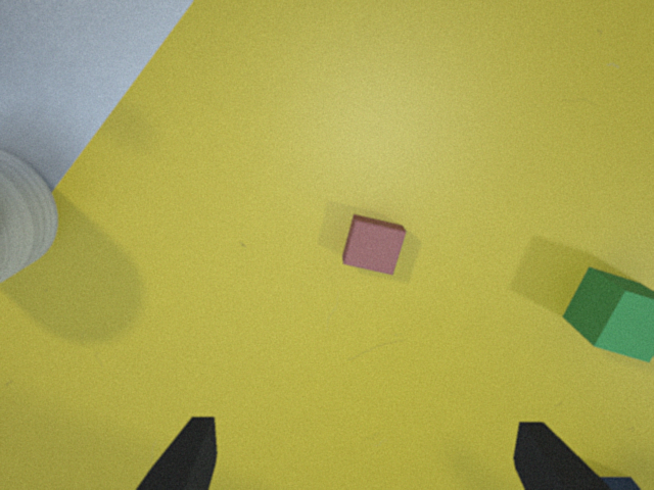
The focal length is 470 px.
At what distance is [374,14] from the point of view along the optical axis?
0.180m

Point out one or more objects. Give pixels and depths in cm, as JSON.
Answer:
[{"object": "block", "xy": [614, 314], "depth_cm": 19.3}]

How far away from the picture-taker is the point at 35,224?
185mm

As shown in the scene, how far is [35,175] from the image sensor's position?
0.193 meters

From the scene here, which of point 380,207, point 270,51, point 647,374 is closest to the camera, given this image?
point 270,51

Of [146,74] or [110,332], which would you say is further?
[110,332]

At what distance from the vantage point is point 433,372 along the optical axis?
232mm

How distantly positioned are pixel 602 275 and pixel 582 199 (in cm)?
3.4

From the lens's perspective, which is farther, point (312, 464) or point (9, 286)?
point (312, 464)

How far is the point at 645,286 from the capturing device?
0.214 metres

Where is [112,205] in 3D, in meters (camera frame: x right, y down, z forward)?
(-0.092, -0.017, 0.202)

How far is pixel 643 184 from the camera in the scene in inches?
8.02

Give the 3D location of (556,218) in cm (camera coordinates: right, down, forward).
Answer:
(10.1, -1.2, 20.8)

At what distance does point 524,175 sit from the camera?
0.660 feet

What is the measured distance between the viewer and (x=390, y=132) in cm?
19.4

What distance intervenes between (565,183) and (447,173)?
2.04 inches

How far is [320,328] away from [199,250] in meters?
0.066

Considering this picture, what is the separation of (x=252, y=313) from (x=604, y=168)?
167mm
